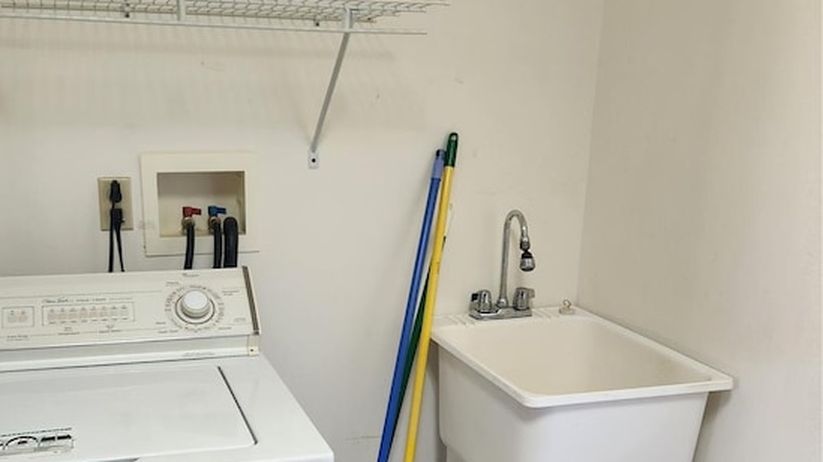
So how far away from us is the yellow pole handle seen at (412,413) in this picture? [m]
2.20
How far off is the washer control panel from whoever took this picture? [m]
1.85
